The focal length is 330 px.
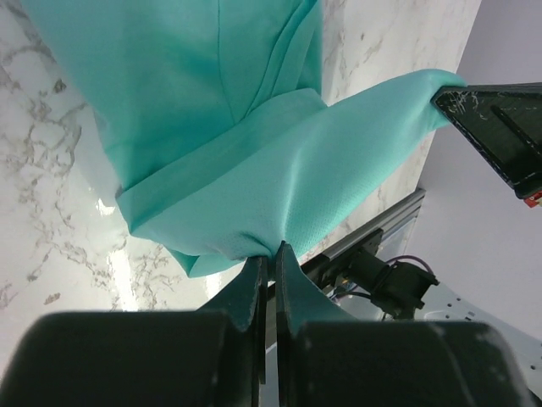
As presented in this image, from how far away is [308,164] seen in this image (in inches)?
6.56

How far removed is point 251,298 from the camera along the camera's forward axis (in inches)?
3.22

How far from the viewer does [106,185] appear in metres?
0.229

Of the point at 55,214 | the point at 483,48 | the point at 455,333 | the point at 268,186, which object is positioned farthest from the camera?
the point at 483,48

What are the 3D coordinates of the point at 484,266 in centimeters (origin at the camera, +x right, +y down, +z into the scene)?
(47.7, 14.0, 74.7)

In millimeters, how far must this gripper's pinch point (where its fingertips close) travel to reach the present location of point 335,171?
54

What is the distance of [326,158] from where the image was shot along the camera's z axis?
17.2 centimetres

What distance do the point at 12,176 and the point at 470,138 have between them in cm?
28.8

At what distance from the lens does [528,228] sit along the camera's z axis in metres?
0.662

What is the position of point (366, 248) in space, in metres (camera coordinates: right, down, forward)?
(0.175, 0.084, 0.638)

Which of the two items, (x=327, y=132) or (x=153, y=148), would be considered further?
(x=153, y=148)

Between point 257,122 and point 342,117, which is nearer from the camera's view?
point 342,117

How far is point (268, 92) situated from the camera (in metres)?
0.287

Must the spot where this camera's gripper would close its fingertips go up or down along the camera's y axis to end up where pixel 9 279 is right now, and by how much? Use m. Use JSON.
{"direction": "down", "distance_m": 0.029}

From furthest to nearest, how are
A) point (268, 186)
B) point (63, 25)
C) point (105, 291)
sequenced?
point (105, 291), point (63, 25), point (268, 186)

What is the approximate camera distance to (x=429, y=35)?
0.471 meters

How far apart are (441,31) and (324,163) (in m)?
0.458

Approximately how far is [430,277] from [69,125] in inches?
20.79

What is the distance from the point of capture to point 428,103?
0.742 feet

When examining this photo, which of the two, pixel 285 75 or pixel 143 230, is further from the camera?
pixel 285 75

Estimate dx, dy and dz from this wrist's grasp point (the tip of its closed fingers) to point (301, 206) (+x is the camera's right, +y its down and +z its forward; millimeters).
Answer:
(14, -18, 8)

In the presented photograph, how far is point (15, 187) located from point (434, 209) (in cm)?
81.0

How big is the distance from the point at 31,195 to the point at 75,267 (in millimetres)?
66

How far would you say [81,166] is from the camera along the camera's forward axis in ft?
0.696

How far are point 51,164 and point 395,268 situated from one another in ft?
1.683

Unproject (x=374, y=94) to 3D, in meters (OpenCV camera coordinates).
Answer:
(0.061, -0.068, 0.204)

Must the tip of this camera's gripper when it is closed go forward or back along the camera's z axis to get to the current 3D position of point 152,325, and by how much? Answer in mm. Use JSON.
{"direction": "back", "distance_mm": 116}
